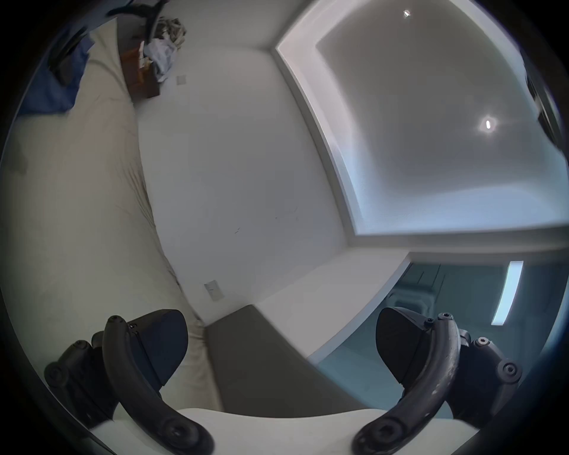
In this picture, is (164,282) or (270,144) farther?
(270,144)

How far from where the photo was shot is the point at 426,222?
135.4cm

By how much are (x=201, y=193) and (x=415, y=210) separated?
2.096m

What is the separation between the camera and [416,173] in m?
1.319

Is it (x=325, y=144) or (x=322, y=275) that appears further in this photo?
(x=325, y=144)

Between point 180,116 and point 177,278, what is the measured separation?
1.460 m

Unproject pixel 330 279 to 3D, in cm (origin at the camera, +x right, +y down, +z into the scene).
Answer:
(40.6, 45.6, 141.2)

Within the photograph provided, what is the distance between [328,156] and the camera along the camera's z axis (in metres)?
1.775

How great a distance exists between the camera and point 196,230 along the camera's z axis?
48.56 inches

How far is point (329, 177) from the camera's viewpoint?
1.888 m

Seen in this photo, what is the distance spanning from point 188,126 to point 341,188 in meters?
1.727

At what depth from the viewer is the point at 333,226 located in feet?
6.248

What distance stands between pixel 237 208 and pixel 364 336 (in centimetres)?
311.1

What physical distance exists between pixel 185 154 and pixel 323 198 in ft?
4.840

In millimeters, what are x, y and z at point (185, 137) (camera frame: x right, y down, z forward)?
(-885, -808, 1185)

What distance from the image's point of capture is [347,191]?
1925 mm

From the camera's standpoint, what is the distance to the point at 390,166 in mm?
1547

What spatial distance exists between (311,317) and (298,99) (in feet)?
7.765

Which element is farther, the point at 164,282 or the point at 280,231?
the point at 280,231

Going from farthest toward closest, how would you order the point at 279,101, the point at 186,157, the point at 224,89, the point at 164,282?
the point at 279,101
the point at 224,89
the point at 186,157
the point at 164,282

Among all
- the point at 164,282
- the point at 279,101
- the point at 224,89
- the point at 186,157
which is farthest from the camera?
the point at 279,101

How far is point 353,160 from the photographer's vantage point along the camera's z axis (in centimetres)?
190.5

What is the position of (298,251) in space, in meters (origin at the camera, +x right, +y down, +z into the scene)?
(0.143, 0.235, 1.664)
